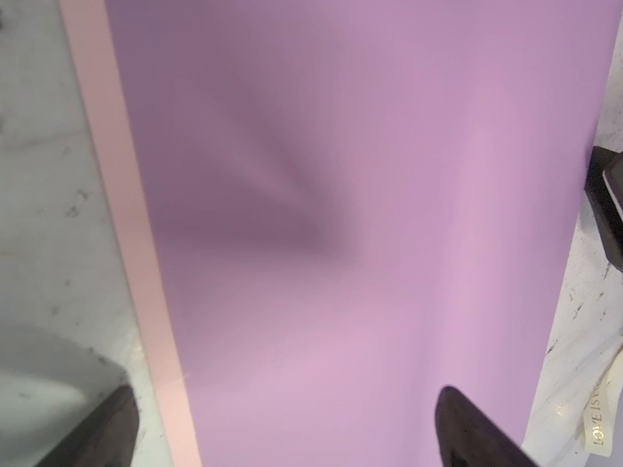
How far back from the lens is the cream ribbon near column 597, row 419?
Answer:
Depth: 460 millimetres.
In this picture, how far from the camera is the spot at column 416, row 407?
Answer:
The depth is 195 millimetres.
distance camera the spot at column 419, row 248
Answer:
152 millimetres or so.
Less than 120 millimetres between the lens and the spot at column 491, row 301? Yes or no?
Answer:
no
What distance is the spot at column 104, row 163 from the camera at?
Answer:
The camera is 76 millimetres from the spot at column 104, row 163.
